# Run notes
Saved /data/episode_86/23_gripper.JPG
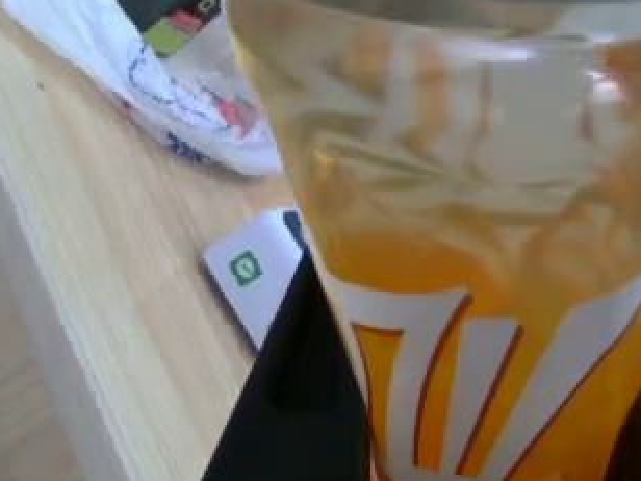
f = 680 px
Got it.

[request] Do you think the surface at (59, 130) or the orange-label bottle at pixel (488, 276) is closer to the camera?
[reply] orange-label bottle at pixel (488, 276)
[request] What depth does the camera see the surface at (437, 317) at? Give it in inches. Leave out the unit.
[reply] 3
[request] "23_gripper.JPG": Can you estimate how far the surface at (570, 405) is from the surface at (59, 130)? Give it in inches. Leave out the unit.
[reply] 15
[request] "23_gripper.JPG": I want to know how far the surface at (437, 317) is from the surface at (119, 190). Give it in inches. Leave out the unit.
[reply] 15
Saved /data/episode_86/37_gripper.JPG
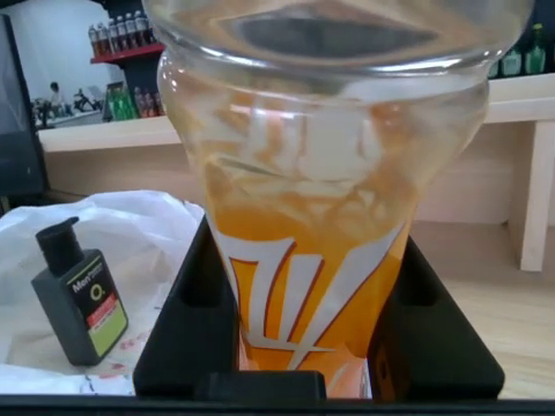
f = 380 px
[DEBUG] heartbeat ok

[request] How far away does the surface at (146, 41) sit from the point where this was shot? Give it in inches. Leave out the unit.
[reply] 78
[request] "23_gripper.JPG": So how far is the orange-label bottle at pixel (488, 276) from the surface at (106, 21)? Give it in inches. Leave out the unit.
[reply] 18
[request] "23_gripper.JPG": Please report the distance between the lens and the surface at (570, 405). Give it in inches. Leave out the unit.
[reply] 3
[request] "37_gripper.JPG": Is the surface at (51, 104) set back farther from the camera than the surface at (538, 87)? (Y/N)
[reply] Y
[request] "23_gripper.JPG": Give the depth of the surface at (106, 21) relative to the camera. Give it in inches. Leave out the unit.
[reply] 19
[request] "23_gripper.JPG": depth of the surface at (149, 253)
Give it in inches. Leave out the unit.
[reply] 16
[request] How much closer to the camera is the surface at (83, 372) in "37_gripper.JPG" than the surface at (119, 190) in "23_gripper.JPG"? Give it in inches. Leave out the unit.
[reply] 3
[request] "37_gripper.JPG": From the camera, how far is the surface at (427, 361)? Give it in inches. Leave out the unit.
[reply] 3
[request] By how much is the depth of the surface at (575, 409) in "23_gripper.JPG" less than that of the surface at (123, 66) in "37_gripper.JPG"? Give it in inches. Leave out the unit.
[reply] 82
